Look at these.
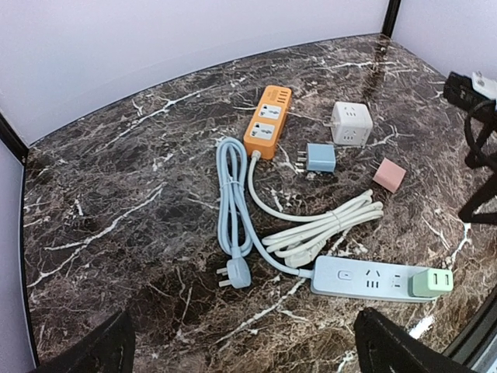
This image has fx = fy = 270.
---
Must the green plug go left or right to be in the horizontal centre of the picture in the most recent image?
Left

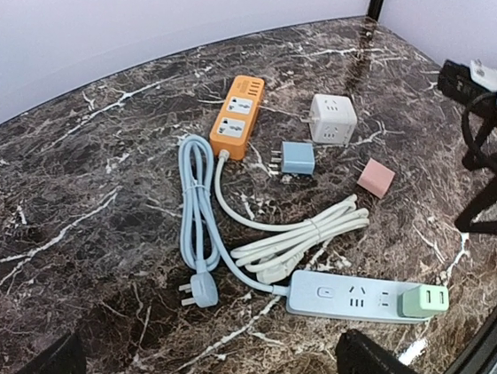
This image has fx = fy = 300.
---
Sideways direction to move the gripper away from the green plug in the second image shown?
Left

